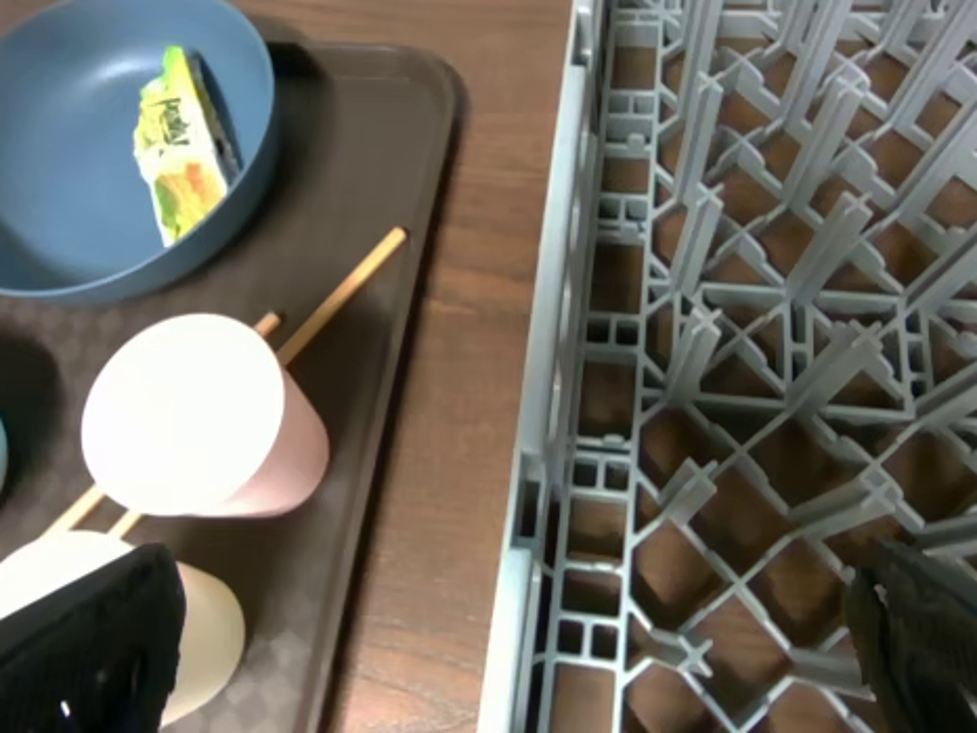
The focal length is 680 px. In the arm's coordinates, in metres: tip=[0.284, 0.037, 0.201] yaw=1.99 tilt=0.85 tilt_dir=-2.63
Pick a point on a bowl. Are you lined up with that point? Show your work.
Bowl: at (28, 195)
Where the gripper would land if lowered vertically: (557, 633)
Offset right in the picture ≈ -0.301 m
Offset up in the picture ≈ 0.234 m
Picture right, in the arm's axes = (cos(yaw), sin(yaw)) = (cos(1.99), sin(1.99)) = (-0.407, 0.913)
Picture up, in the arm's axes = (-sin(yaw), cos(yaw)) = (-0.913, -0.407)
Move = offset right × picture right + offset up × picture up = -0.301 × (-0.407, 0.913) + 0.234 × (-0.913, -0.407) = (-0.091, -0.370) m
New position = tip + move = (0.284, 0.037) + (-0.091, -0.370) = (0.193, -0.333) m
Distance to move = √((-0.091)² + (-0.370)²) = 0.381 m
Lined up (within 0.02 m)? 0.381 ≥ 0.02, so no
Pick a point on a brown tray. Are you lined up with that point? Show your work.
Brown tray: at (367, 97)
Where the gripper would land if lowered vertically: (557, 633)
Offset right in the picture ≈ -0.105 m
Offset up in the picture ≈ 0.295 m
Picture right, in the arm's axes = (cos(yaw), sin(yaw)) = (cos(1.99), sin(1.99)) = (-0.407, 0.913)
Picture up, in the arm's axes = (-sin(yaw), cos(yaw)) = (-0.913, -0.407)
Move = offset right × picture right + offset up × picture up = -0.105 × (-0.407, 0.913) + 0.295 × (-0.913, -0.407) = (-0.227, -0.216) m
New position = tip + move = (0.284, 0.037) + (-0.227, -0.216) = (0.057, -0.179) m
Distance to move = √((-0.227)² + (-0.216)²) = 0.313 m
Lined up (within 0.02 m)? 0.313 ≥ 0.02, so no
